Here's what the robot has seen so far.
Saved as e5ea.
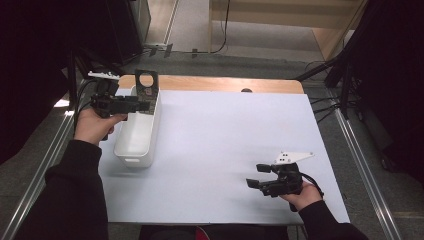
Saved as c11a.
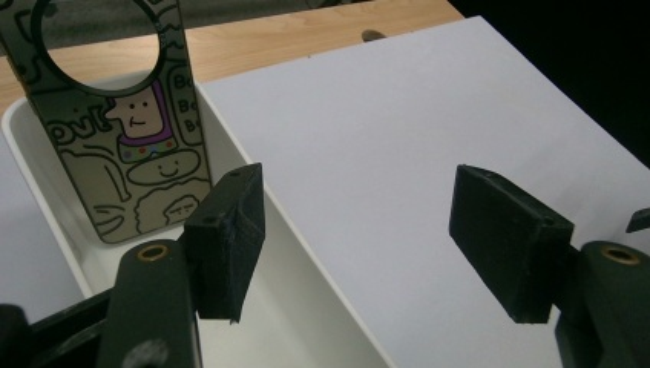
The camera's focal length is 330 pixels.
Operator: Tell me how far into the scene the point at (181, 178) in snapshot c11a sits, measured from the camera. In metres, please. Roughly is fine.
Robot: 0.23 metres from the camera.
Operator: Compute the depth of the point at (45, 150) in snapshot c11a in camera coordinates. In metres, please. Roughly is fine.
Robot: 0.18 metres from the camera.
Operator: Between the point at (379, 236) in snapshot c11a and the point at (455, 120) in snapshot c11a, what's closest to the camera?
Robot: The point at (379, 236) in snapshot c11a is closest.
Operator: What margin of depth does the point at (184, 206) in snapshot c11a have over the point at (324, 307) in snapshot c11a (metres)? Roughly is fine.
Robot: My estimate is 0.06 metres.
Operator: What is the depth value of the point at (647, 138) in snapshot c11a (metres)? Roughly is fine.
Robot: Estimated at 0.64 metres.
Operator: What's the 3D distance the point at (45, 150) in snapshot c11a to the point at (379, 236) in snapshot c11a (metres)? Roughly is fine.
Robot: Best guess: 0.25 metres.
